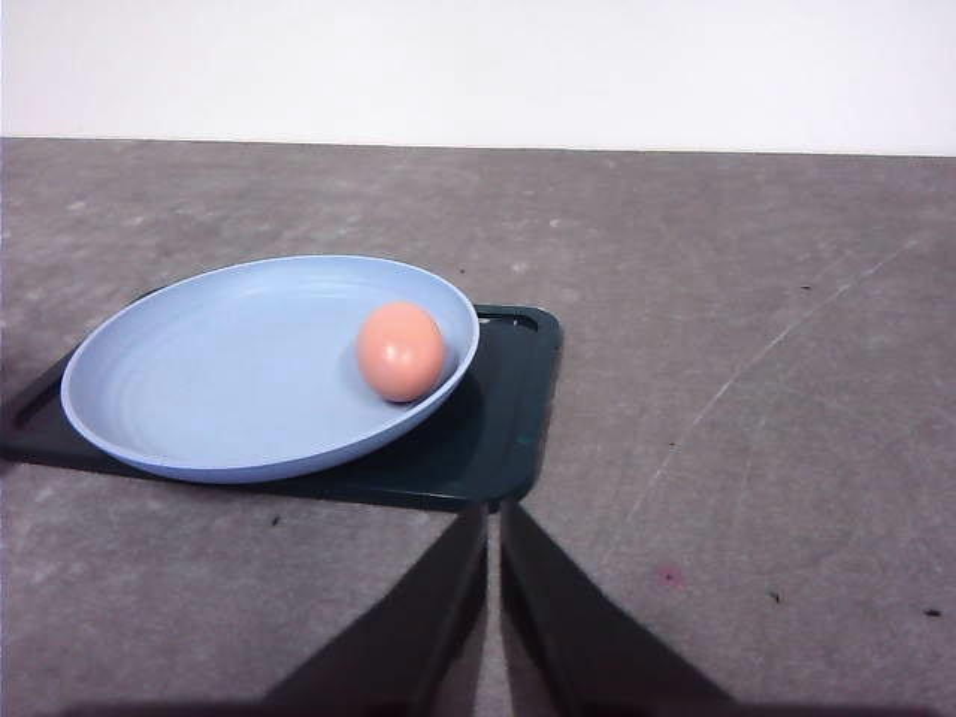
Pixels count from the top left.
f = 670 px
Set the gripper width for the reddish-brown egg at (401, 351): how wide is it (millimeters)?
43 mm
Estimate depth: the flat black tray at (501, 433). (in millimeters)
322 mm
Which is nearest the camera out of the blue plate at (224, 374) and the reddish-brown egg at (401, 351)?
The reddish-brown egg
